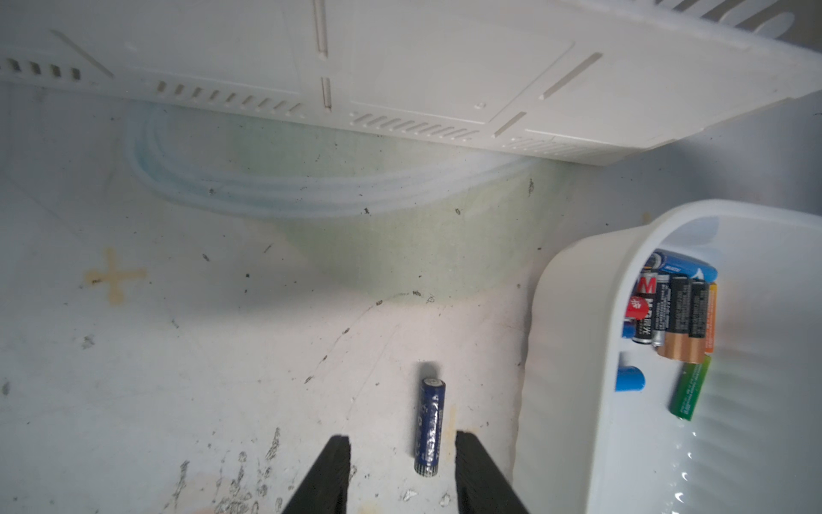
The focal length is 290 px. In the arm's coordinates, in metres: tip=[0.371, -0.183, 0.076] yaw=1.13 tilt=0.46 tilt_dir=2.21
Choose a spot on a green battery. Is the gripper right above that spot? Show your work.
Green battery: pixel (683, 402)
Spot straight below the gripper: (377, 363)
Error right in the image ~ 0.200 m
Error up in the image ~ -0.037 m
Image right, in the arm's axes = (cos(yaw), sin(yaw)) = (cos(1.13), sin(1.13)) = (0.427, 0.904)
Image up, in the arm's axes = (-sin(yaw), cos(yaw)) = (-0.904, 0.427)
Move = error right * image right + error up * image up = 0.200 * (0.427, 0.904) + (-0.037) * (-0.904, 0.427) = (0.119, 0.165) m
New position = tip + move = (0.371, -0.183) + (0.119, 0.165) = (0.490, -0.018) m
Distance to move = sqrt(0.119**2 + 0.165**2) = 0.203 m
Lined up (within 0.02 m)? 0.203 >= 0.02, so no
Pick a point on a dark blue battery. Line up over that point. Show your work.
Dark blue battery: pixel (432, 386)
Spot straight below the gripper: (377, 363)
Error right in the image ~ 0.028 m
Error up in the image ~ -0.011 m
Image right, in the arm's axes = (cos(yaw), sin(yaw)) = (cos(1.13), sin(1.13)) = (0.427, 0.904)
Image up, in the arm's axes = (-sin(yaw), cos(yaw)) = (-0.904, 0.427)
Move = error right * image right + error up * image up = 0.028 * (0.427, 0.904) + (-0.011) * (-0.904, 0.427) = (0.022, 0.021) m
New position = tip + move = (0.371, -0.183) + (0.022, 0.021) = (0.393, -0.162) m
Distance to move = sqrt(0.022**2 + 0.021**2) = 0.030 m
Lined up before the move (within 0.02 m)? 0.030 >= 0.02, so no
